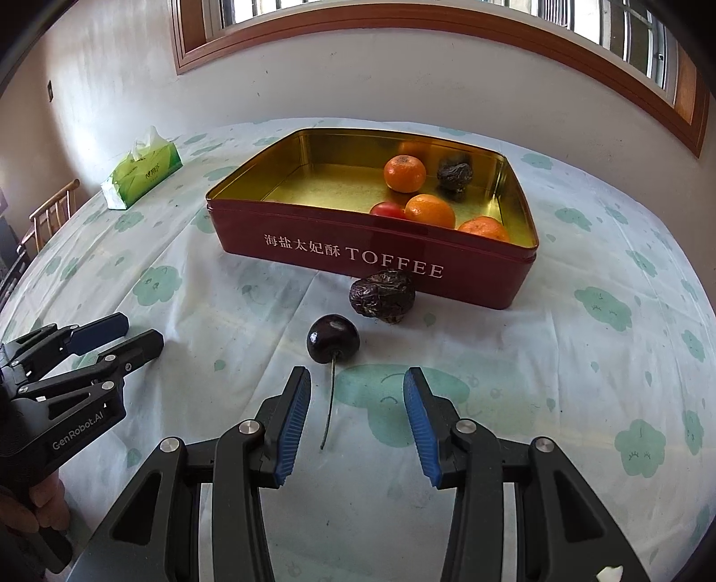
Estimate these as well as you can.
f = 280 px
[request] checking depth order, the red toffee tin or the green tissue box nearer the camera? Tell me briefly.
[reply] Pretty sure it's the red toffee tin.
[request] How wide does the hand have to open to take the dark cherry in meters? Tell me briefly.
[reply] It measures about 0.027 meters.
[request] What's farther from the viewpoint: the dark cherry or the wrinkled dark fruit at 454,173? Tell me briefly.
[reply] The wrinkled dark fruit is the farther one.
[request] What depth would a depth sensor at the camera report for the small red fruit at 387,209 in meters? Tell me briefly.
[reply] 0.190 meters or so.
